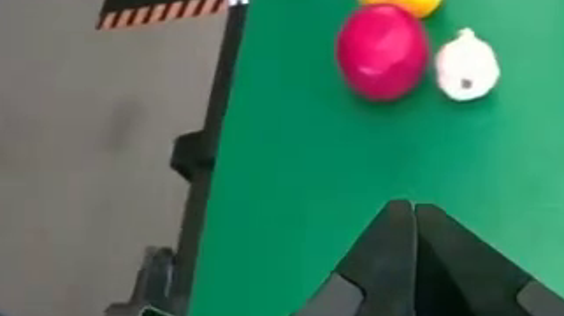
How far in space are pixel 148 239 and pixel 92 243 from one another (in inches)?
6.51

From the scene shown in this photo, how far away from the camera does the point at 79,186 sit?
1.683 m

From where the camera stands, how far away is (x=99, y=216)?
5.254 feet

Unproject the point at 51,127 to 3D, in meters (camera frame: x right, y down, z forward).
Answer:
(-0.690, -0.098, 1.847)

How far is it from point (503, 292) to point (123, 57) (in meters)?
1.935

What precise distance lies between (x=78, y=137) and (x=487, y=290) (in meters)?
1.825

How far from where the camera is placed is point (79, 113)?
1.835 meters

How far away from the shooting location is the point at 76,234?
5.250 ft

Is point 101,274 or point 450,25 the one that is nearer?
point 450,25

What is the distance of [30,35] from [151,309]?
2.013m

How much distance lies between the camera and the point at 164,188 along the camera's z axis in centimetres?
156.9

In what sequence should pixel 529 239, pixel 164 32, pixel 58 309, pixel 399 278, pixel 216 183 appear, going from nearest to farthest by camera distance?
pixel 399 278 → pixel 529 239 → pixel 216 183 → pixel 58 309 → pixel 164 32

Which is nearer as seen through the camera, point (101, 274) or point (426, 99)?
point (426, 99)

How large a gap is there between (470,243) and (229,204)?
351 millimetres

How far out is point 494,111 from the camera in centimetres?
38.5

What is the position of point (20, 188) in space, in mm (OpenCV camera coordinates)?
(-742, 85, 1764)

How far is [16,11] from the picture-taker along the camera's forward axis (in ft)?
7.384

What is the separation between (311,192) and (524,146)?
0.150 metres

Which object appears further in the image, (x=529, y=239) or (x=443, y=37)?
(x=443, y=37)

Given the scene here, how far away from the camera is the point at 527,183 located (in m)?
0.351

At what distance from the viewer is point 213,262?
40.9 centimetres

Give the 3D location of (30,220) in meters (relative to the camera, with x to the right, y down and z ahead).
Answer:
(-0.679, 0.168, 1.686)

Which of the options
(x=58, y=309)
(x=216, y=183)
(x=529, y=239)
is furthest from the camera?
(x=58, y=309)
